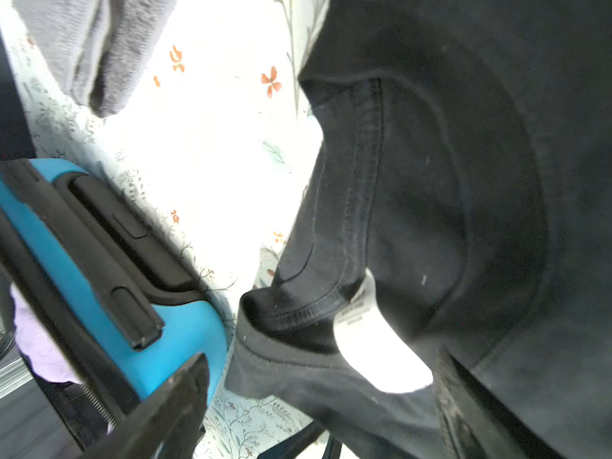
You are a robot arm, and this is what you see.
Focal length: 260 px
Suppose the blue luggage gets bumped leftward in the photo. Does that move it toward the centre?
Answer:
no
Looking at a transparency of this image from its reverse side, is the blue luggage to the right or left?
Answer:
right
